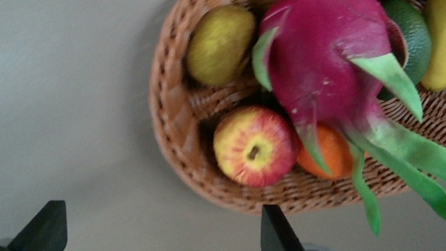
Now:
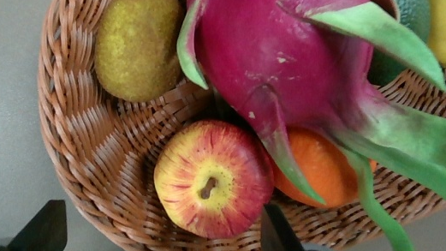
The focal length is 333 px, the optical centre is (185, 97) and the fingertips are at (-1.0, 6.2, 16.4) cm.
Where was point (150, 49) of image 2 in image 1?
[233, 54]
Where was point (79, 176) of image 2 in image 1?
[168, 131]
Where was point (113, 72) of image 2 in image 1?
[203, 65]
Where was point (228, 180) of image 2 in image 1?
[269, 150]
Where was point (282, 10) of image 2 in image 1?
[333, 51]
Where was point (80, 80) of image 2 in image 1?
[177, 65]
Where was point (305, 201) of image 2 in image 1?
[314, 172]
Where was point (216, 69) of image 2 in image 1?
[278, 79]
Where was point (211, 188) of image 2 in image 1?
[256, 154]
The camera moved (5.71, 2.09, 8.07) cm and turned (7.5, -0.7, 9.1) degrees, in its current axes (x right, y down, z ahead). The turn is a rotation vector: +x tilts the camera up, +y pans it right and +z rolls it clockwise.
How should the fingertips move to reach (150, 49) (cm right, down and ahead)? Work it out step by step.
Match in image 1: (233, 54)
Lens distortion: small
Without the rotation = (233, 54) rotated by (-7.5, 0.7, -9.1) degrees = (233, 90)
Parallax in x = 233 - 150 = 83 px
Pixels from centre = 233 - 185 = 48 px
Depth = (focal length * move right - pixels from centre * move ahead) / parallax = (333 * 5.71 - 48 * 8.07) / 83 = (1901.43 - 387.36) / 83 = 1514.07 / 83 = 18.2 cm
Right of the camera = (x - centre x) * depth / focal length = (150 - 185) * 18.2 / 333 = -1.9 cm
Down from the camera = (y - centre y) * depth / focal length = (49 - 97) * 18.2 / 333 = -2.6 cm
From the fingertips = (right, down, depth) - fingertips = (-1.9, -2.6, 18.2) - (-1.0, 6.2, 16.4) = (-0.9, -8.8, 1.8) cm
Between the fingers? no
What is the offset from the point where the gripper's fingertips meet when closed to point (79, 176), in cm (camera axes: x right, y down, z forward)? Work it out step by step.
Match in image 1: (168, 131)
Lens distortion: small
Without the rotation = (168, 131) rotated by (-7.5, 0.7, -9.1) degrees = (181, 178)
Parallax in x = 181 - 79 = 102 px
Pixels from centre = 181 - 185 = -4 px
Depth = (focal length * move right - pixels from centre * move ahead) / parallax = (333 * 5.71 - (-4) * 8.07) / 102 = (1901.43 - (-32.28)) / 102 = 1933.71 / 102 = 19.0 cm
Right of the camera = (x - centre x) * depth / focal length = (79 - 185) * 19.0 / 333 = -6.0 cm
Down from the camera = (y - centre y) * depth / focal length = (176 - 97) * 19.0 / 333 = 4.5 cm
From the fingertips = (right, down, depth) - fingertips = (-6.0, 4.5, 19.0) - (-1.0, 6.2, 16.4) = (-5.0, -1.7, 2.6) cm
Between the fingers? no
